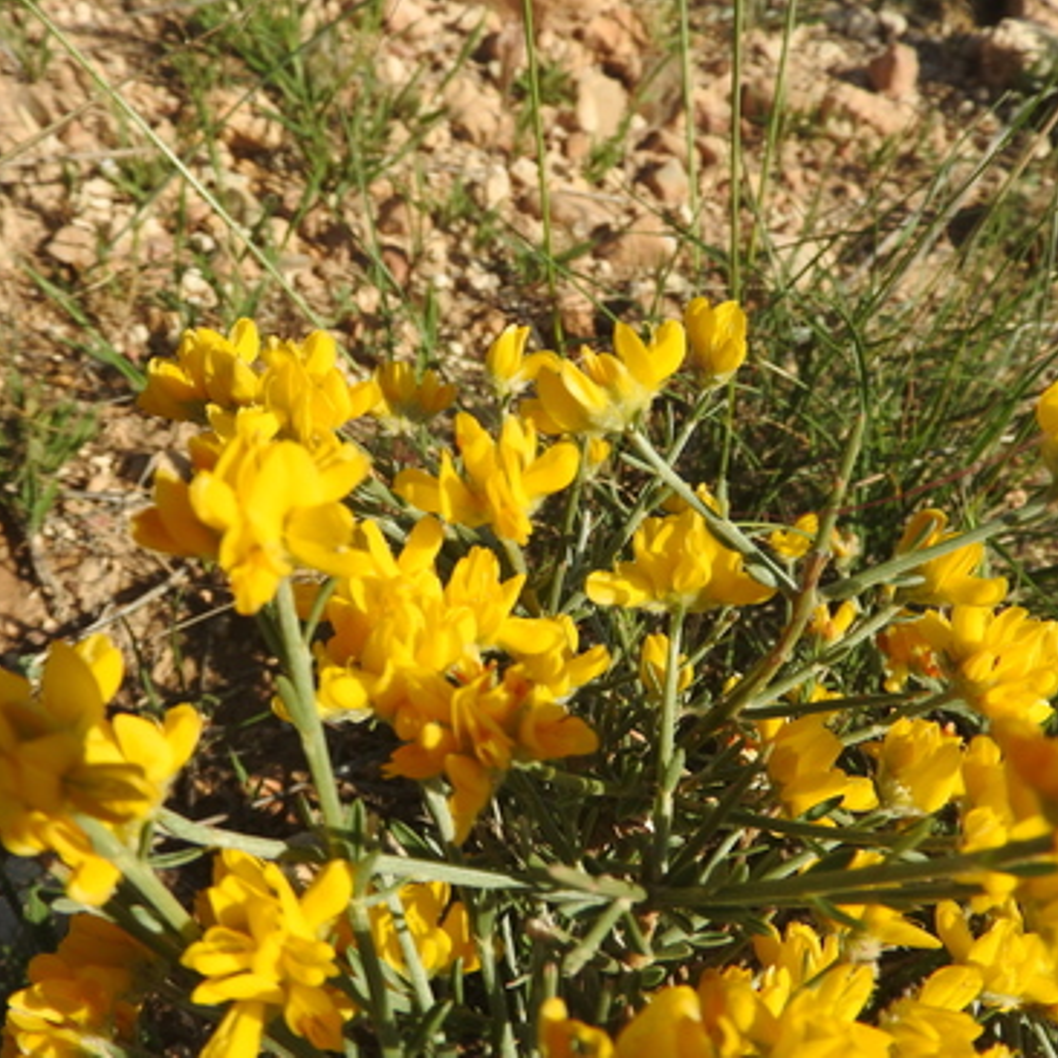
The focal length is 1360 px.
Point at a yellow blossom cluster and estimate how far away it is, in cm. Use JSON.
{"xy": [7, 744], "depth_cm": 15.1}
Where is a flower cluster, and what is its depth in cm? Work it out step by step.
Position in the image: (452, 666)
Endpoints: (342, 579), (570, 755)
Size in the image = √((570 - 342)² + (755 - 579)²) = 288 px
Physical size ≈ 3.8 cm
Distance from the camera = focal length · physical size / size in the image = 1360 · 3.8 / 288 = 17.9 cm
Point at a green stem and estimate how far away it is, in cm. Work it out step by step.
Position in the image: (854, 880)
Endpoints: (651, 903), (1050, 848)
Size in the image = √((1050 - 651)² + (903 - 848)²) = 403 px
Physical size ≈ 4.8 cm
Distance from the camera = focal length · physical size / size in the image = 1360 · 4.8 / 403 = 16.2 cm
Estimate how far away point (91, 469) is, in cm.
36.1
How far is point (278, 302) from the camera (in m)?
0.40
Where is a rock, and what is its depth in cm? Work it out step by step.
Position in the image: (868, 108)
Endpoints: (825, 96), (912, 122)
Size in the image = √((912 - 825)² + (122 - 96)²) = 91 px
Physical size ≈ 3.4 cm
Distance from the camera = focal length · physical size / size in the image = 1360 · 3.4 / 91 = 50.8 cm
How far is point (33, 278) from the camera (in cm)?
38.5
